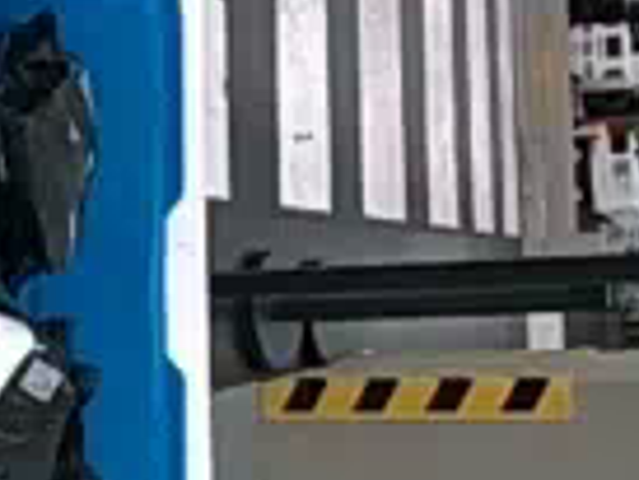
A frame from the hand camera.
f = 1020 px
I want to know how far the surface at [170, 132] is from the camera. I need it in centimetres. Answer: 52.7 centimetres.
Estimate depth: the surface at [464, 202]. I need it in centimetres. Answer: 500.6 centimetres.
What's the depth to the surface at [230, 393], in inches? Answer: 97.0 inches.
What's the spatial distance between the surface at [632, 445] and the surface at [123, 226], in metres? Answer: 2.065 metres.
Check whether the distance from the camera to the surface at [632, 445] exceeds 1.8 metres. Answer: Yes.
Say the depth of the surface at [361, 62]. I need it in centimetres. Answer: 354.1 centimetres.
